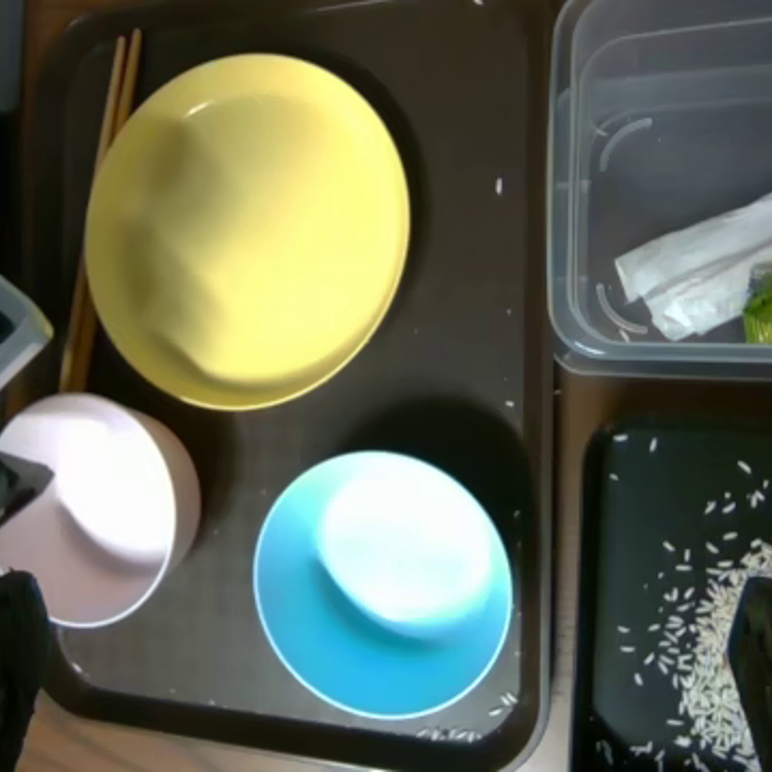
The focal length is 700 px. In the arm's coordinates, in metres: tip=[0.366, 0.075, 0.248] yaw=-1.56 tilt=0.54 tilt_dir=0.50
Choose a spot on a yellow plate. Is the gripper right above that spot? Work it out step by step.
Yellow plate: at (249, 196)
Spot straight below the gripper: (521, 476)
Error right in the picture ≈ -0.145 m
Error up in the picture ≈ 0.148 m
Picture right, in the arm's axes = (cos(yaw), sin(yaw)) = (cos(-1.56), sin(-1.56)) = (0.011, -1.000)
Picture up, in the arm's axes = (-sin(yaw), cos(yaw)) = (1.000, 0.011)
Move = error right × picture right + error up × picture up = -0.145 × (0.011, -1.000) + 0.148 × (1.000, 0.011) = (0.146, 0.147) m
New position = tip + move = (0.366, 0.075) + (0.146, 0.147) = (0.512, 0.222) m
Length of the move = √(0.146² + 0.147²) = 0.207 m
Lined up (within 0.02 m)? 0.207 ≥ 0.02, so no
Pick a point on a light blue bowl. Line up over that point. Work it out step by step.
Light blue bowl: at (382, 674)
Spot straight below the gripper: (521, 476)
Error right in the picture ≈ -0.064 m
Error up in the picture ≈ -0.095 m
Picture right, in the arm's axes = (cos(yaw), sin(yaw)) = (cos(-1.56), sin(-1.56)) = (0.011, -1.000)
Picture up, in the arm's axes = (-sin(yaw), cos(yaw)) = (1.000, 0.011)
Move = error right × picture right + error up × picture up = -0.064 × (0.011, -1.000) + (-0.095) × (1.000, 0.011) = (-0.096, 0.063) m
New position = tip + move = (0.366, 0.075) + (-0.096, 0.063) = (0.270, 0.138) m
Length of the move = √((-0.096)² + 0.063²) = 0.115 m
Lined up already (within 0.02 m)? 0.115 ≥ 0.02, so no
